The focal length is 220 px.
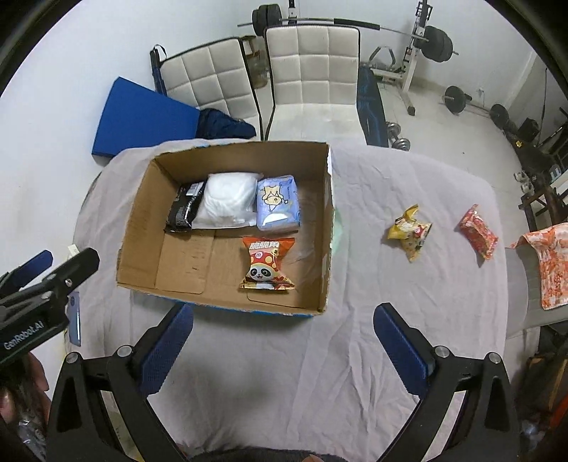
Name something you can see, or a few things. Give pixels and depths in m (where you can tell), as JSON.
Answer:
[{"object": "black packet", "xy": [183, 211], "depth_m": 0.378}, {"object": "red packet", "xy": [478, 236]}, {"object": "orange cloth", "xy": [549, 263]}, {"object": "yellow snack bag", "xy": [410, 235], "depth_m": 0.324}, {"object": "open cardboard box", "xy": [325, 249]}, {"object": "white soft pack", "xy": [229, 201], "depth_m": 0.352}]

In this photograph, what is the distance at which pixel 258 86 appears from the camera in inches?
63.00

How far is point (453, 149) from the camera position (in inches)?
47.92

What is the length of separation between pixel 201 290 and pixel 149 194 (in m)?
0.21

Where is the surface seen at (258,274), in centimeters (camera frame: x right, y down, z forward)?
(-3.3, 4.8, 31.4)

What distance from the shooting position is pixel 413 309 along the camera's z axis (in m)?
0.32

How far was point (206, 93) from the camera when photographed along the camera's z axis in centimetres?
75.9

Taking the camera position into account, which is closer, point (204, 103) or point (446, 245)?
point (446, 245)

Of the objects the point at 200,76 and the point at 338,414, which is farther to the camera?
the point at 200,76

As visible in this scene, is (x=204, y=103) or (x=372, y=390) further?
(x=204, y=103)

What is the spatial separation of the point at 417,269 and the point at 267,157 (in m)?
0.33

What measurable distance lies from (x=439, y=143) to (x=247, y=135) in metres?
1.47

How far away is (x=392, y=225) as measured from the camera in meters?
0.36

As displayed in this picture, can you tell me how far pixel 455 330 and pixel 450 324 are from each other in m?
0.02

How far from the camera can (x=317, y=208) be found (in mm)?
384

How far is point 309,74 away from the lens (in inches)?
29.44

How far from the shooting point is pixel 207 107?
821mm

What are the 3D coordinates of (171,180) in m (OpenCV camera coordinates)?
(-0.234, -0.129, 0.416)
